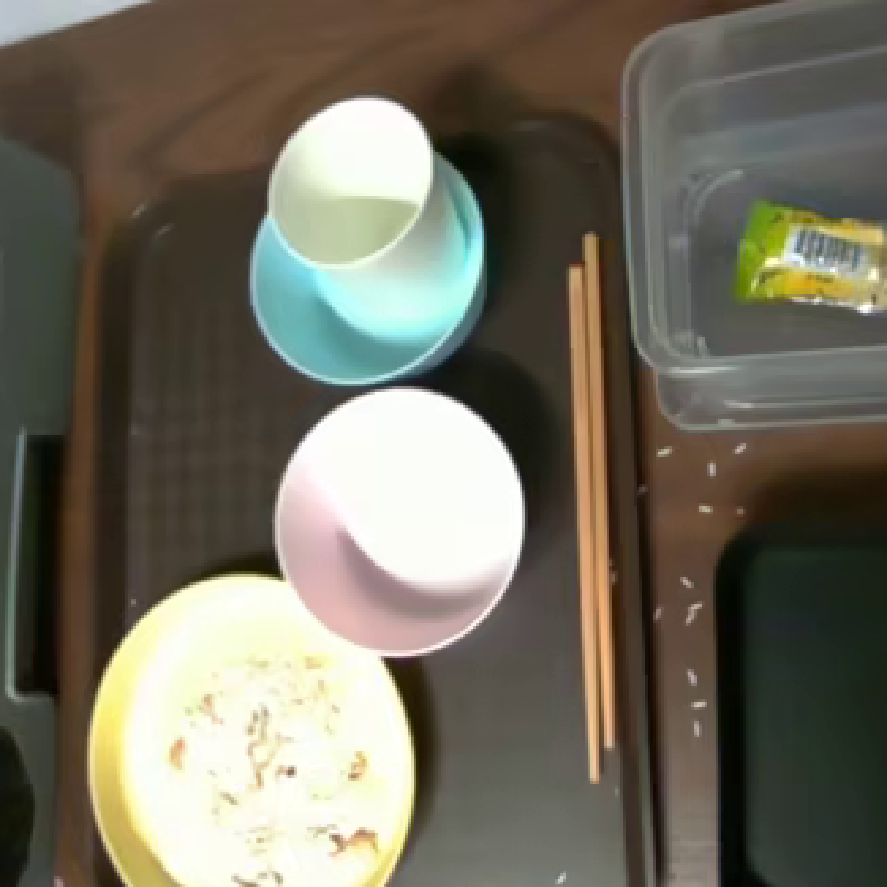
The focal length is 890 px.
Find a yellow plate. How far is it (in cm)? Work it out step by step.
Position in the image: (235, 610)
Opposite edges: (109, 663), (386, 883)
Size in the image = sqrt((386 - 109)^2 + (883 - 663)^2) = 354 px
Actual size ≈ 18.5 cm
Depth = focal length * actual size / size in the image = 890 * 18.5 / 354 = 46.5 cm
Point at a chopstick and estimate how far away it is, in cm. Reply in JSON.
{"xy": [575, 273], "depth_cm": 42.5}
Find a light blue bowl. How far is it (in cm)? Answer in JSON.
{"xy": [333, 352], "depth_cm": 43.9}
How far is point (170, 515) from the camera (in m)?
0.49
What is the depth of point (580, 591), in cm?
41.2
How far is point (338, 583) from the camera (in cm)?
42.7
